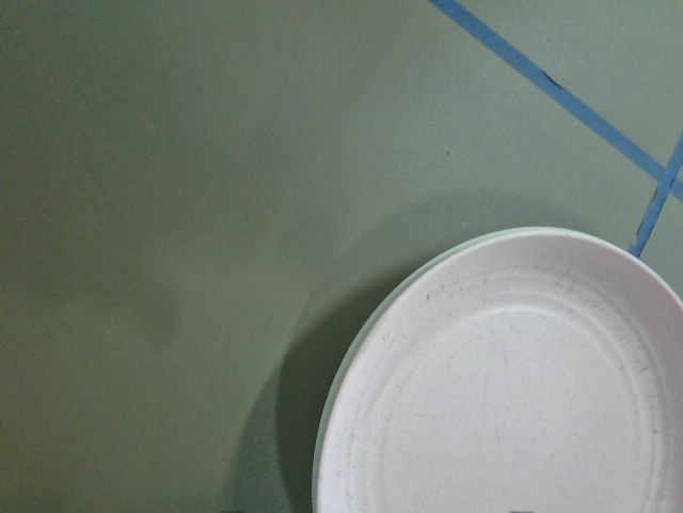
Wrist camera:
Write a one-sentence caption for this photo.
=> A pale round plate sits on a grey-green surface marked with blue lines.
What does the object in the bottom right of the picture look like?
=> A whitish plate
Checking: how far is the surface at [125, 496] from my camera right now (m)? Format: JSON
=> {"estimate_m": 0.22}
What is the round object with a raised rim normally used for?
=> Holding or serving food
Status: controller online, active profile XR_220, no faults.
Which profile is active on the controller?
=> XR_220
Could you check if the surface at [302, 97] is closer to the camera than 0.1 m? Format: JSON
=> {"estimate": false}
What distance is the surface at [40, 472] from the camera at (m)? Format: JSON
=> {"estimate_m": 0.21}
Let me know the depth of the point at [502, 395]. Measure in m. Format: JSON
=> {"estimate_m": 0.25}
